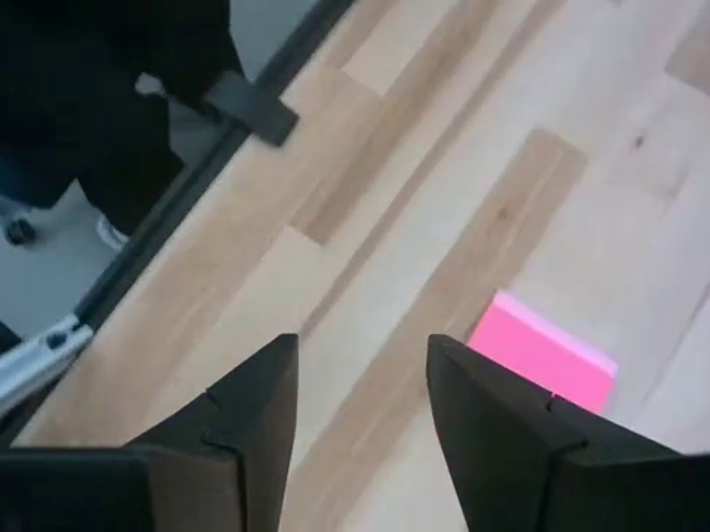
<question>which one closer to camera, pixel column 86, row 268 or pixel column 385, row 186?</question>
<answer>pixel column 385, row 186</answer>
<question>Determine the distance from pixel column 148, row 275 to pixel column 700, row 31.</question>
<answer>approx. 14.8 in</answer>
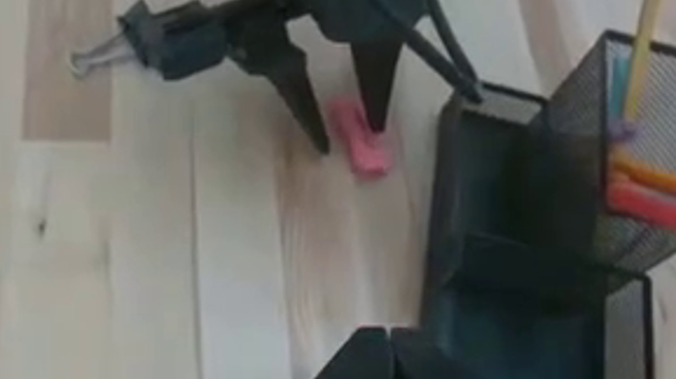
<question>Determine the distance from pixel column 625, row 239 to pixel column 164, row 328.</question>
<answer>approx. 9.0 in</answer>
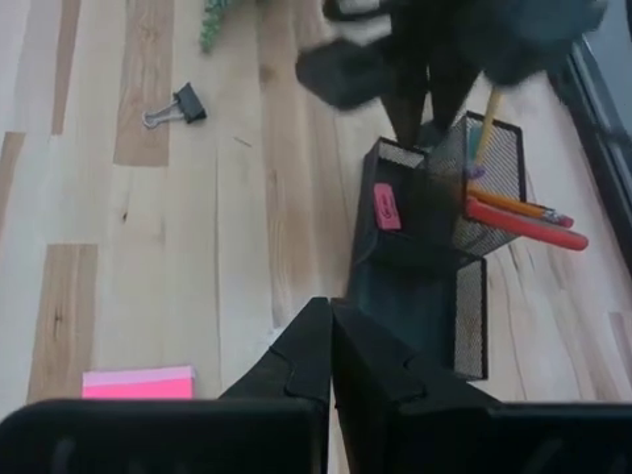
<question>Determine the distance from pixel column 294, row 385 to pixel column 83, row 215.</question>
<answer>approx. 13.2 in</answer>
